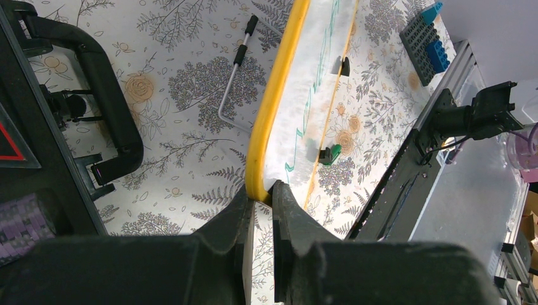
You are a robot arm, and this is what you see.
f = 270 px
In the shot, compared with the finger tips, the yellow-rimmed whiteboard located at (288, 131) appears higher.
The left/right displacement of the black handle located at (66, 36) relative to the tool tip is 16.9 cm to the left.
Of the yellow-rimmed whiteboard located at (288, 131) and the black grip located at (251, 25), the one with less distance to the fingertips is the yellow-rimmed whiteboard.
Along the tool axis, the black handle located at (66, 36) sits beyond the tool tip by 14.0 cm.
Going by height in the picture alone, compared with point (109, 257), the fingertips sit higher.
